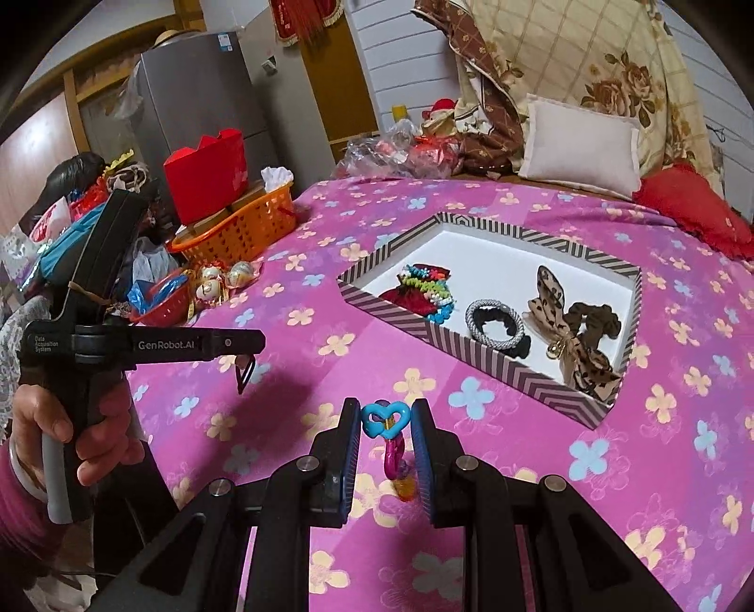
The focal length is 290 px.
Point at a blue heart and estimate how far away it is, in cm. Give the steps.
Pixel: (372, 428)
Edge pixels: (385, 405), (387, 439)
Size in the image = sqrt((387 - 385)**2 + (439 - 405)**2) = 34 px
True size ~ 1.5 cm
Distance from the camera = focal length * true size / size in the image = 290 * 1.5 / 34 = 12.8 cm
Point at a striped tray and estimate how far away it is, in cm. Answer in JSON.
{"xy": [553, 394], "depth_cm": 19.2}
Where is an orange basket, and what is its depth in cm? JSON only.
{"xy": [265, 220], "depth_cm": 58.6}
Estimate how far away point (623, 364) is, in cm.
18.0
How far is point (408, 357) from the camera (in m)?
0.29
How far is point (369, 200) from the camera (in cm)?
69.0
